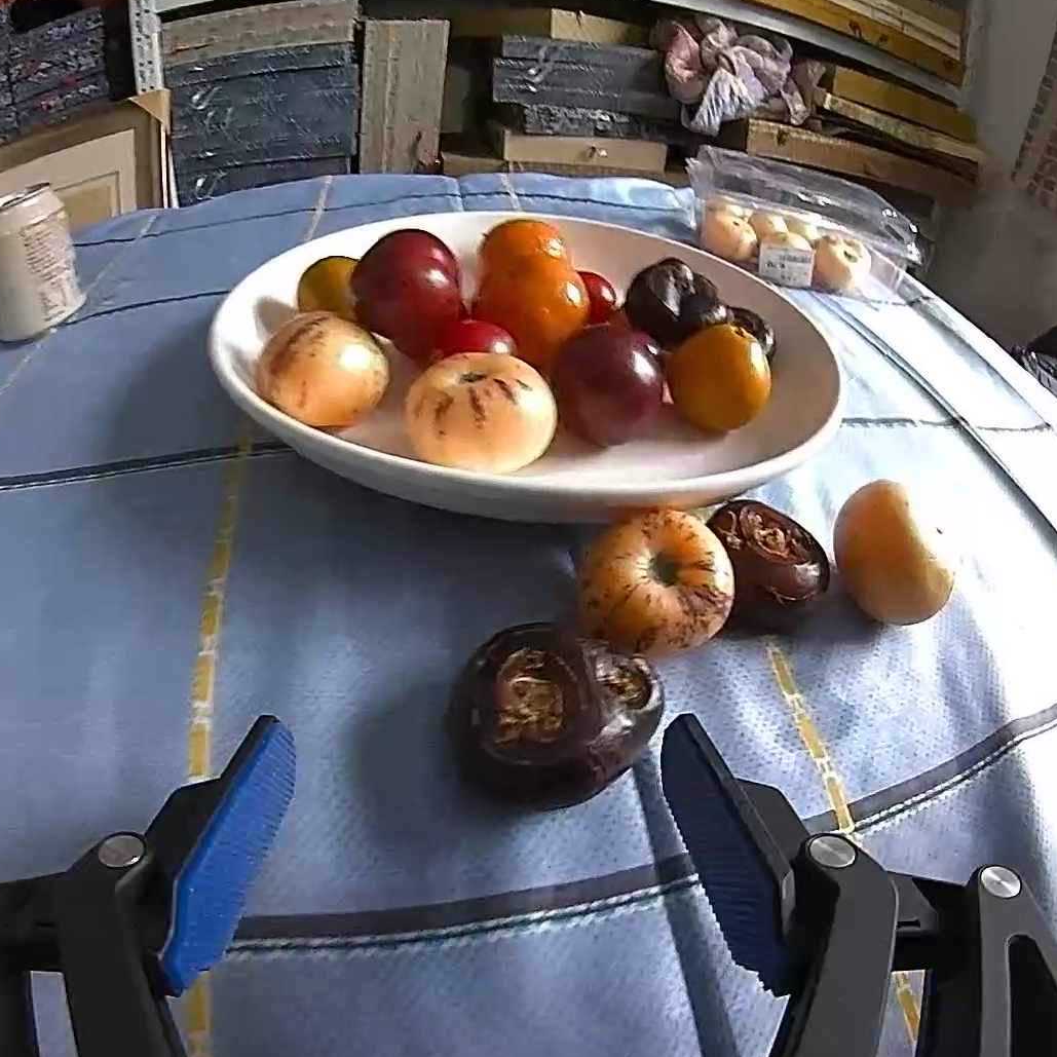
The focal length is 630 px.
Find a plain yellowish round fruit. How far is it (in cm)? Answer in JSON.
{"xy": [894, 553], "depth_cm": 15.5}
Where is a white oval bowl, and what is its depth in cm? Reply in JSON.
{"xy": [804, 436], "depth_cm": 18.8}
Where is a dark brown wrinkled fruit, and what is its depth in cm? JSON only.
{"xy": [554, 711], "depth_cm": 13.0}
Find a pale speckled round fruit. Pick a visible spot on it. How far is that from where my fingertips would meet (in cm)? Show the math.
Where the fingertips would meet: pixel (479, 725), depth ≈ 13.1 cm
Pale speckled round fruit: pixel (656, 580), depth ≈ 15.0 cm
Forward = object depth - fingertip depth = 15.0 - 13.1 = 1.9 cm
Right of the fingertips ≈ 4.3 cm
Down from the fingertips ≈ -3.0 cm
Total distance = sqrt(forward^2 + right^2 + down^2) = sqrt(1.9^2 + 4.3^2 + (-3.0)^2) = 5.6 cm
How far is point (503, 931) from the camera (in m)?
0.116
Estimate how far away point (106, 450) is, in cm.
22.0
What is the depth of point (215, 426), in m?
0.229
